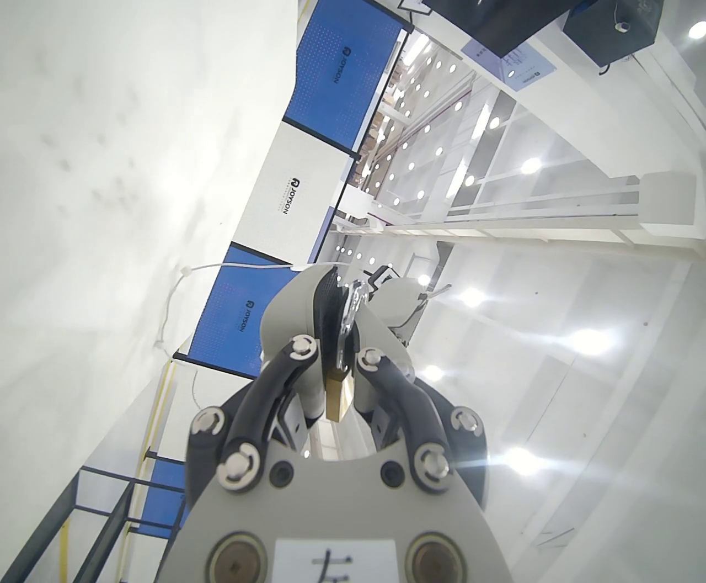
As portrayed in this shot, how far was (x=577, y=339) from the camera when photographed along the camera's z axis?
551.3 centimetres

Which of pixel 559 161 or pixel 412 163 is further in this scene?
pixel 412 163

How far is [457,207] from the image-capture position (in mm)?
8467

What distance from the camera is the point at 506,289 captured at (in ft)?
23.512

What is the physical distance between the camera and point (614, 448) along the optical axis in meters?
4.565

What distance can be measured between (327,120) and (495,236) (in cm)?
666.9

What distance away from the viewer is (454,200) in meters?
8.608

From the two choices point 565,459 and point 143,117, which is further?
point 565,459

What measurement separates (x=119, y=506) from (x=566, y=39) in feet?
16.791

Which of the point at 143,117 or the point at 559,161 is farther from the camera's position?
the point at 559,161

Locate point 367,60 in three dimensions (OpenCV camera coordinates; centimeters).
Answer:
(25.9, -242.8, 265.6)

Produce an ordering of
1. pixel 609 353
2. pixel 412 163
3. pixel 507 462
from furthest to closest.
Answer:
pixel 412 163 > pixel 507 462 > pixel 609 353

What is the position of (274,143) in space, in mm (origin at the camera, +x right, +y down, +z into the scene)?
(-726, -1592, 2778)

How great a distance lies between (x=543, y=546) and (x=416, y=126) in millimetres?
12556

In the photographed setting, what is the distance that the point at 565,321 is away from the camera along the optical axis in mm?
5823

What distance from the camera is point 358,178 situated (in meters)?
10.216

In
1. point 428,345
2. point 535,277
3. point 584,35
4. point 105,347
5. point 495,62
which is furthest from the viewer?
point 428,345

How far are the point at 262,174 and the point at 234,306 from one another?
154.1 centimetres

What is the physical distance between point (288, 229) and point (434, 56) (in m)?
10.434

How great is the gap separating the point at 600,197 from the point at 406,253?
5.527m

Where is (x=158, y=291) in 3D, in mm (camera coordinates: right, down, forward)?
(-207, -1, 290)

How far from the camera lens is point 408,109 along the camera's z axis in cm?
968.6

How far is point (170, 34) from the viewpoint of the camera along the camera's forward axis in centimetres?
13.6
